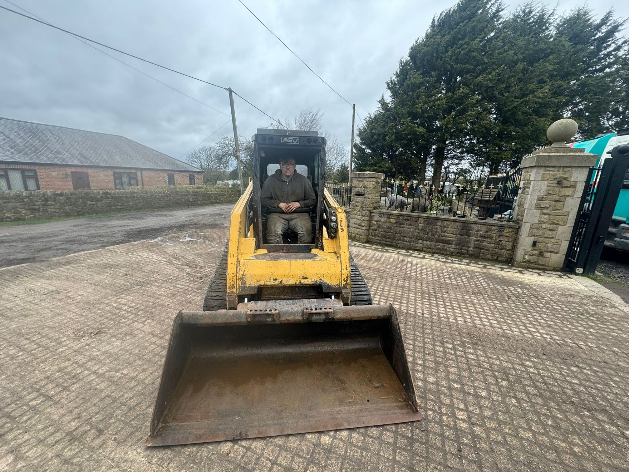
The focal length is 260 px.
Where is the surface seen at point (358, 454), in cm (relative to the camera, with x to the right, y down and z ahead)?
(32, 157, 185)

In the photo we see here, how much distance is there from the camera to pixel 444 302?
426 cm

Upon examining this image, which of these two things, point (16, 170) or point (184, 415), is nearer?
point (184, 415)

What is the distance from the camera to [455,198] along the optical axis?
7.33 metres

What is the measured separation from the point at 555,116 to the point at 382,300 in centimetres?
2241

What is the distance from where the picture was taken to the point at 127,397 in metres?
2.29

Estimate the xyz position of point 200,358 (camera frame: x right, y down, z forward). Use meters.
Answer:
(-1.00, 1.08, 2.27)

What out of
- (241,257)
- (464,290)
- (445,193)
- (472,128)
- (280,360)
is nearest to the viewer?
(280,360)

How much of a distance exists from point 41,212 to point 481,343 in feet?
60.9

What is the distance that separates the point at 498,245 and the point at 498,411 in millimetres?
5216

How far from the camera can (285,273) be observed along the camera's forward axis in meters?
2.78

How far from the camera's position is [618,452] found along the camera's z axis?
191 centimetres

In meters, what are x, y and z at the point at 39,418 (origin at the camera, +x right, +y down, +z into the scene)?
(-2.21, 1.46, 2.08)

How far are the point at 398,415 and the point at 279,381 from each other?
3.23ft

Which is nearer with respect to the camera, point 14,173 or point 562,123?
point 562,123

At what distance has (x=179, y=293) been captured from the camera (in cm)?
437

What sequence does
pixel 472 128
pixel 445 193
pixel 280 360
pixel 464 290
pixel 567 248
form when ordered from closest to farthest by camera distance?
pixel 280 360, pixel 464 290, pixel 567 248, pixel 445 193, pixel 472 128

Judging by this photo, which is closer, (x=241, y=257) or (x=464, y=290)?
(x=241, y=257)

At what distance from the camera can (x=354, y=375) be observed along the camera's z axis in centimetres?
226

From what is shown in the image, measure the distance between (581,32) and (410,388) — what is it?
2871cm

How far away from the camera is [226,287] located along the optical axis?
288cm

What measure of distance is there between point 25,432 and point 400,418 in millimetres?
2866

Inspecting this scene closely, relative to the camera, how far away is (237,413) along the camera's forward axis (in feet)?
6.44
